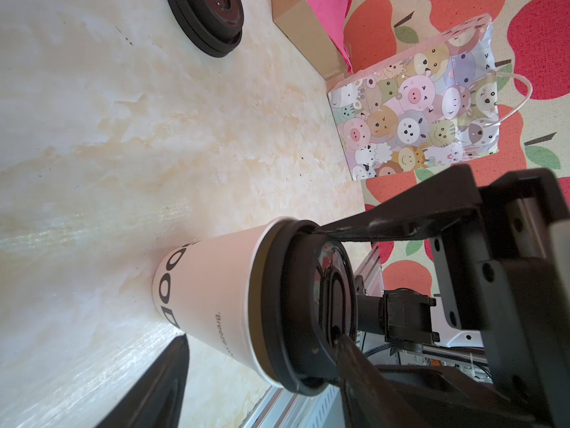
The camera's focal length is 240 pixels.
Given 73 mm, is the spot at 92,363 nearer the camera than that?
no
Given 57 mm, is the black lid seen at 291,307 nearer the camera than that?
no
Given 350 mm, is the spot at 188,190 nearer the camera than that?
yes
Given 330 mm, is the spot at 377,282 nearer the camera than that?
no
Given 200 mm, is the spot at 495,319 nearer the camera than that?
yes
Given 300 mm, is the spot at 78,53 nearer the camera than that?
yes
